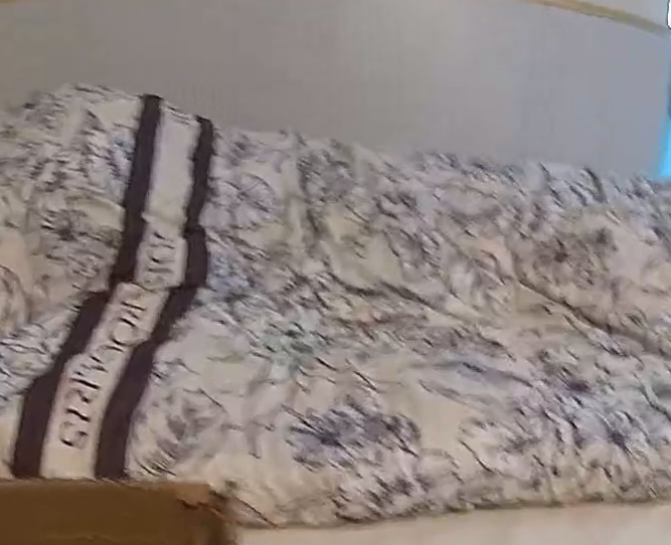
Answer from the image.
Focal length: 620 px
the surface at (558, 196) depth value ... 0.855m
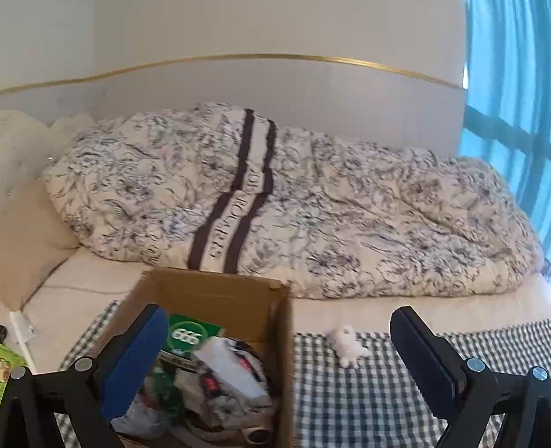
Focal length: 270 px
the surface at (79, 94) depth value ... 1.108m
